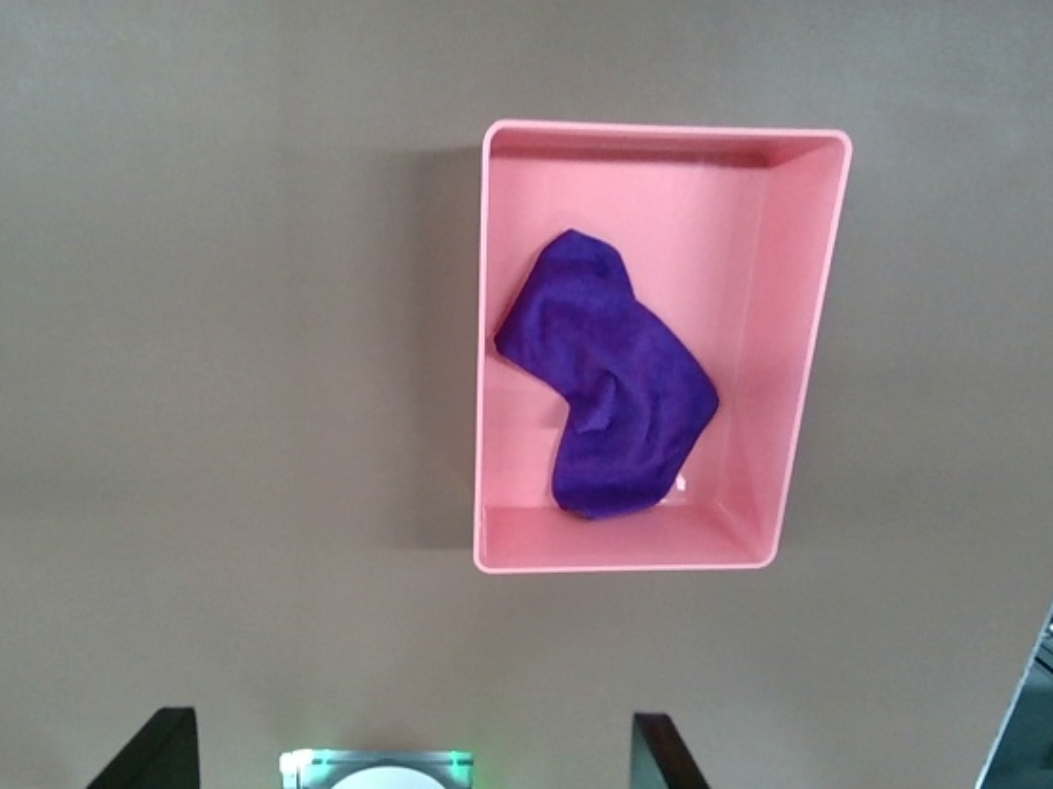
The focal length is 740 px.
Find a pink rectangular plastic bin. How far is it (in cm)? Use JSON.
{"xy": [721, 217], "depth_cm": 57.5}
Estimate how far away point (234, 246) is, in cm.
56.1
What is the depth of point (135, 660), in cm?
69.4
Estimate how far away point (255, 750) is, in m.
0.743
